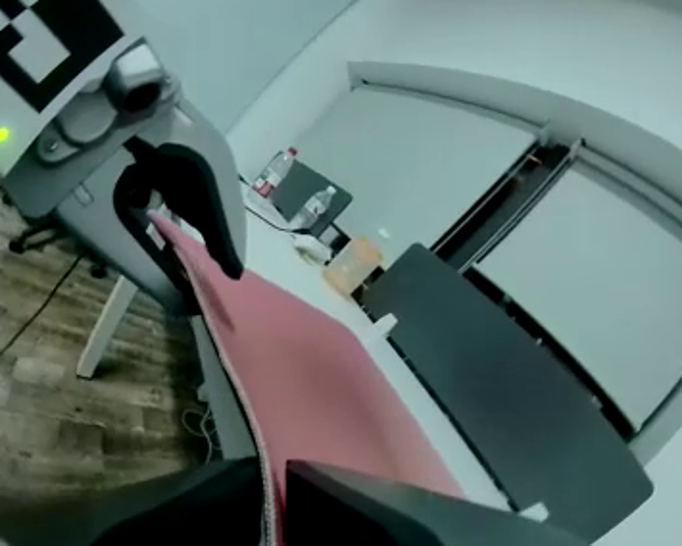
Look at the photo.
Judging from the image, how far is the surface at <412, 289> from the surface at <81, 270>, in inches? No need to be exact. Format: JSON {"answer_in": 53}
Judging from the image, how far is the surface at <508, 450> from the surface at <269, 110>, in inches? No need to be exact. Format: JSON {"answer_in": 76}
Judging from the image, how far is the surface at <173, 375> from the surface at <118, 162>, in inches? No need to be exact. Format: JSON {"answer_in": 46}
Let me know the depth of the surface at <269, 110>. (Unit: inches) No need to be exact. Format: JSON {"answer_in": 66}
which is deeper the surface at <508, 450> or the surface at <173, 375>
Format: JSON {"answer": "surface at <173, 375>"}
